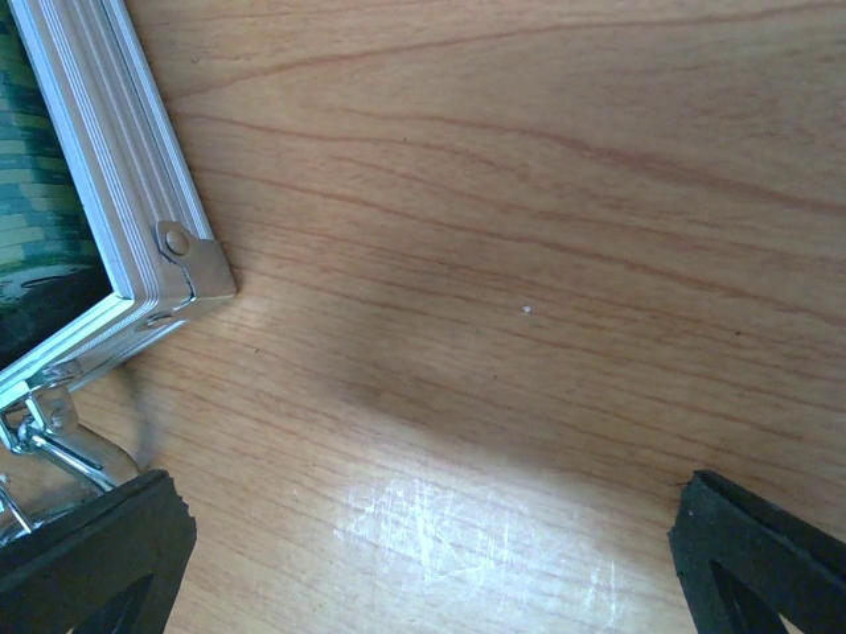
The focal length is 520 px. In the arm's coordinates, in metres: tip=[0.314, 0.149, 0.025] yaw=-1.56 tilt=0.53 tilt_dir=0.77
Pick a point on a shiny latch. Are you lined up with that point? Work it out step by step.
Shiny latch: at (54, 436)
Spot straight below the gripper: (464, 463)
Error right in the picture ≈ -0.097 m
Error up in the picture ≈ 0.002 m
Picture right, in the arm's axes = (cos(yaw), sin(yaw)) = (cos(-1.56), sin(-1.56)) = (0.011, -1.000)
Picture up, in the arm's axes = (-sin(yaw), cos(yaw)) = (1.000, 0.011)
Move = error right × picture right + error up × picture up = -0.097 × (0.011, -1.000) + 0.002 × (1.000, 0.011) = (0.001, 0.097) m
Goal = tip + move = (0.314, 0.149) + (0.001, 0.097) = (0.315, 0.246) m
Length of the move = √(0.001² + 0.097²) = 0.097 m
Lined up (within 0.02 m)? 0.097 ≥ 0.02, so no
